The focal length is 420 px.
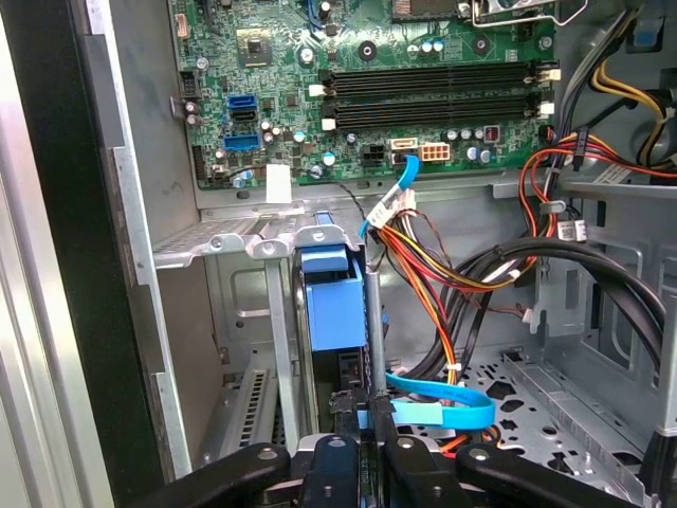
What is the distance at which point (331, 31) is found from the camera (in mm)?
268

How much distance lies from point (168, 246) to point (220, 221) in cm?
10.2

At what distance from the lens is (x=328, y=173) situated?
0.941 ft

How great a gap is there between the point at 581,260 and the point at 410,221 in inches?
4.39

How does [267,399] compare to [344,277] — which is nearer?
[344,277]

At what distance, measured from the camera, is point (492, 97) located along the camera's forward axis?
0.281 metres

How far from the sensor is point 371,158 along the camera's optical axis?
0.931ft

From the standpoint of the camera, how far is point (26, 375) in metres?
0.318

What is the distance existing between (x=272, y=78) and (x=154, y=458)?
0.746ft

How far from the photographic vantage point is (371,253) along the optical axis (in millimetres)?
311

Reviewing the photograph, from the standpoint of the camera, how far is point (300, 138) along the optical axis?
278mm

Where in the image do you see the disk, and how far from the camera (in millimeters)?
(330, 302), 158 millimeters

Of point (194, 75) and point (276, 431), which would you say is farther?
point (194, 75)

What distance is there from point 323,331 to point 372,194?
6.45 inches

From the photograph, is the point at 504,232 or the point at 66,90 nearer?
the point at 66,90

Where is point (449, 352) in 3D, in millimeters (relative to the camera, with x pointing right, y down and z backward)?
(68, 57, -255)

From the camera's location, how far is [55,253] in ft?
0.428

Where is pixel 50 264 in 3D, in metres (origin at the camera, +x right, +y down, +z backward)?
(-0.211, 0.004, -0.303)
